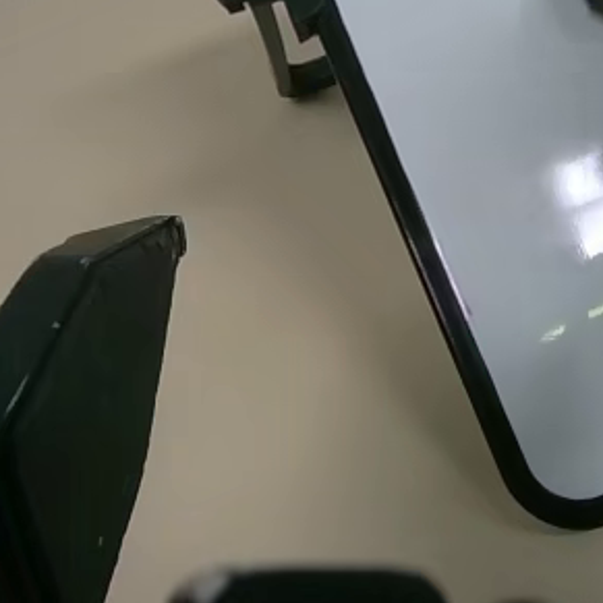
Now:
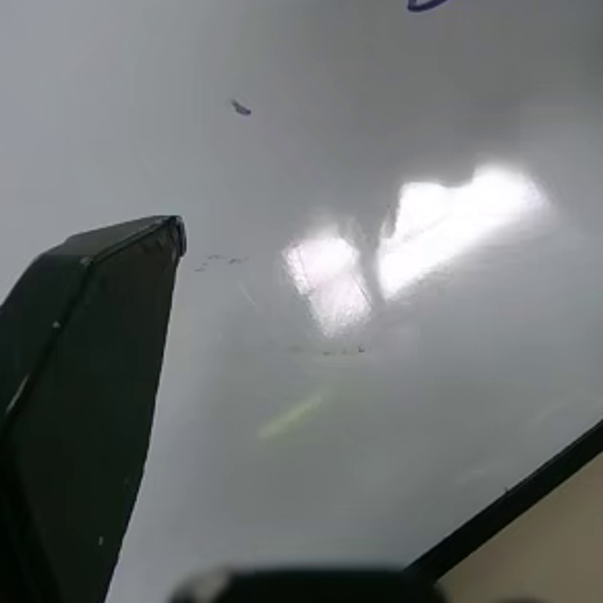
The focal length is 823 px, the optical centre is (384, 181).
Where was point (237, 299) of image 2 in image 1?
out of view
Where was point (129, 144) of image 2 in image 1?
out of view
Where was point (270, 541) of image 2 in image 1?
out of view
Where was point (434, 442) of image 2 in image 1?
out of view
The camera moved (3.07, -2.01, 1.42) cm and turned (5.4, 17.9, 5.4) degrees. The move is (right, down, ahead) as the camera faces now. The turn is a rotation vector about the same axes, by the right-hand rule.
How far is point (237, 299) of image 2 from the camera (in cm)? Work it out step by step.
Same point in image 1: out of view, so can't triangulate
Depth ≈ 15.3 cm
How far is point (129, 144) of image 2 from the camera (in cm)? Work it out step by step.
Same point in image 1: out of view, so can't triangulate
Depth ≈ 15.8 cm
